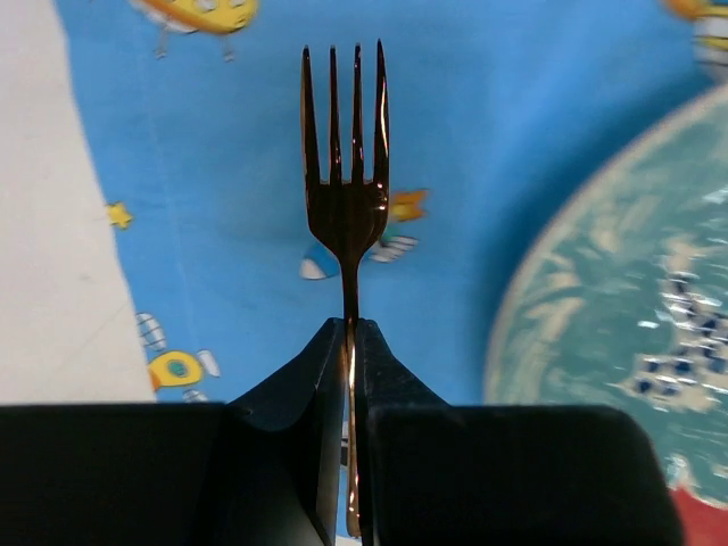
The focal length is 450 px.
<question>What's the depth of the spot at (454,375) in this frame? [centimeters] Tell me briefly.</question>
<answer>In this image, the depth of the spot at (454,375) is roughly 17.6 cm.</answer>
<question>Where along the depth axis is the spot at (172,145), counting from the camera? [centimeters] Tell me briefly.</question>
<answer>The depth of the spot at (172,145) is 15.9 cm.</answer>
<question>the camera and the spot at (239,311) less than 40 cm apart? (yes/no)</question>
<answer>yes</answer>
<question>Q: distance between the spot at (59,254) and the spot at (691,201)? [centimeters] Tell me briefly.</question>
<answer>The Euclidean distance from the spot at (59,254) to the spot at (691,201) measures 24.1 cm.</answer>
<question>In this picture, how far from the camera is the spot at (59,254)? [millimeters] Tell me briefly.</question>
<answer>The spot at (59,254) lies at roughly 201 mm from the camera.</answer>
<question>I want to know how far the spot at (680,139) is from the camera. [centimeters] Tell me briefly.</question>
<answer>The distance from the camera to the spot at (680,139) is 10.2 cm.</answer>
